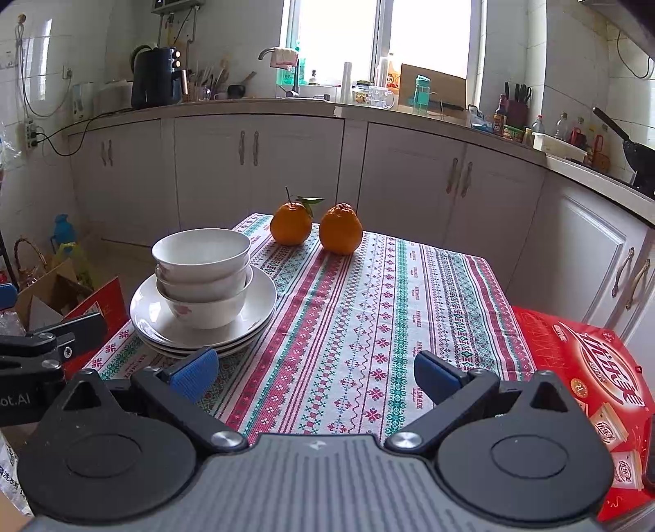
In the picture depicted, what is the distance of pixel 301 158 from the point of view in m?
1.125

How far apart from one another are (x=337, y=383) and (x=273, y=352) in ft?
0.273

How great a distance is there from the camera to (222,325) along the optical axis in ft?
1.077

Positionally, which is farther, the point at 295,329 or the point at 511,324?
the point at 511,324

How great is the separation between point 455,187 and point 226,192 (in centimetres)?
95.2

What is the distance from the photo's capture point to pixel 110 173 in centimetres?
129.1

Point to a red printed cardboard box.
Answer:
(581, 359)

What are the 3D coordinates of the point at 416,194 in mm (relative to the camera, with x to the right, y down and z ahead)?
(389, -336, 1115)

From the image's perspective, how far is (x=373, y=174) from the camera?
1109mm

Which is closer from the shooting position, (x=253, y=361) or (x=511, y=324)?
(x=253, y=361)

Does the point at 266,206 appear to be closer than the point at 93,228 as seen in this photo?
Yes

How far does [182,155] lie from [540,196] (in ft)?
5.089

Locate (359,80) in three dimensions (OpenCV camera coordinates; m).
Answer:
(0.211, -0.995, 1.272)

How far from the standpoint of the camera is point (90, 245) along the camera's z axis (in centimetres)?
141.3

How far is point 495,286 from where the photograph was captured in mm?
527

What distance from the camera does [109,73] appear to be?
127.7 cm

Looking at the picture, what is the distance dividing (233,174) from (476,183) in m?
0.990

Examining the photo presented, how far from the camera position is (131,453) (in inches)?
1.72
